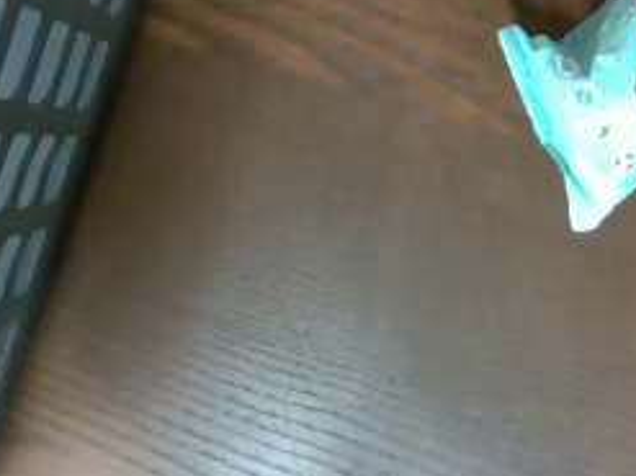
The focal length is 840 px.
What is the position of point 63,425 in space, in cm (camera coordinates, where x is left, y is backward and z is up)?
(10.9, -37.1, -8.1)

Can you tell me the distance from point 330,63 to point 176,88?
0.066 meters

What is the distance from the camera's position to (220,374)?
35.9 cm

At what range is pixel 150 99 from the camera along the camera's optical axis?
14.06 inches

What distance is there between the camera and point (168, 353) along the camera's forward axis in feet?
1.188

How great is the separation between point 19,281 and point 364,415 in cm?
14.5

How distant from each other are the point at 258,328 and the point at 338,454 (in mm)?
63

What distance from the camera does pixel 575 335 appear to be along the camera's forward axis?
33.4 centimetres

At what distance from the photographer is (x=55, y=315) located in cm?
36.8

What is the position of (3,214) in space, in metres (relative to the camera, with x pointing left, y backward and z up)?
(0.100, -0.277, 0.008)

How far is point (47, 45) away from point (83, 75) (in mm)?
41

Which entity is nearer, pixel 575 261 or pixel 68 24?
pixel 68 24

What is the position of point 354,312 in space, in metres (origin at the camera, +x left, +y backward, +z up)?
(-0.016, -0.348, -0.031)

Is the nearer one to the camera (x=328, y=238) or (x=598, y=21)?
(x=598, y=21)

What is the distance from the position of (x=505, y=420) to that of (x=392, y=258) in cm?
8.1

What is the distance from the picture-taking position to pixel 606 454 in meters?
0.335

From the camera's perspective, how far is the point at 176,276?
360 millimetres

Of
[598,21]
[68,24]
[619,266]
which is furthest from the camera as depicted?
[619,266]

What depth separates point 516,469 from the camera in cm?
34.2

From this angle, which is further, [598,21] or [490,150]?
[490,150]

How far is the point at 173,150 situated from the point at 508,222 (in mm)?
142

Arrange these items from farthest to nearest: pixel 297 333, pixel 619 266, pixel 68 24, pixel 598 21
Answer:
1. pixel 297 333
2. pixel 619 266
3. pixel 598 21
4. pixel 68 24

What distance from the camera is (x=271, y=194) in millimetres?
351
